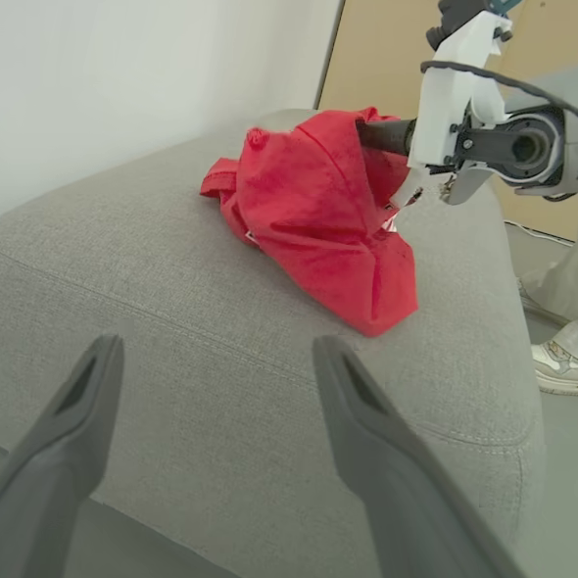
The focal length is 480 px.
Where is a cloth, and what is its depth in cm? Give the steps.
Pixel: (304, 191)
Opposite edges: (267, 131), (416, 289)
Span in pixels = √((416 − 267)² + (289 − 131)²) = 217 px
Physical span ≈ 17.2 cm
Distance = focal length × physical span / span in pixels = 480 × 17.2 / 217 = 38.0 cm
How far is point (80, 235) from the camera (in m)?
0.432
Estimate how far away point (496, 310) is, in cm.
43.6
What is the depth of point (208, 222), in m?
0.463
